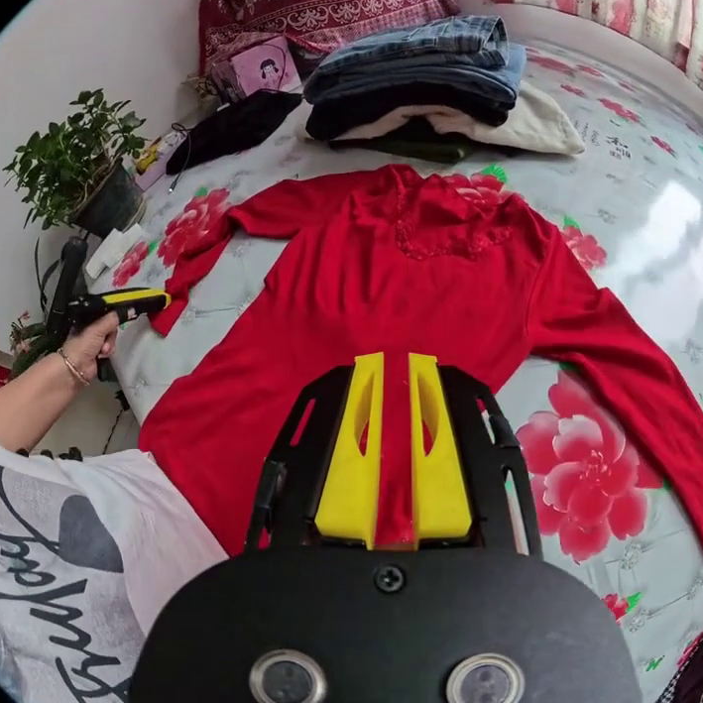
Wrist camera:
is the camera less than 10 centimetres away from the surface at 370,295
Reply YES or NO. NO
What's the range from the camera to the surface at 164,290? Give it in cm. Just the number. 46.3
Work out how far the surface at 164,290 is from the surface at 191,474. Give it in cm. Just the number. 34.7
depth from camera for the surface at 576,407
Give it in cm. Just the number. 23.1
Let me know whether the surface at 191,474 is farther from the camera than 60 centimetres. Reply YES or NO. NO
